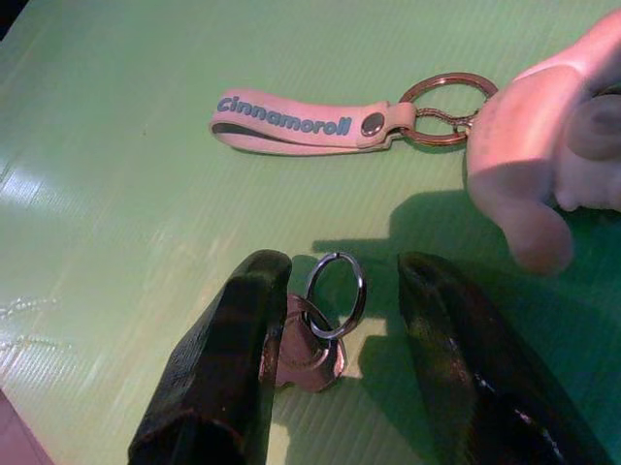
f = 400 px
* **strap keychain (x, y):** [292, 120]
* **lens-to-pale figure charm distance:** 86 mm
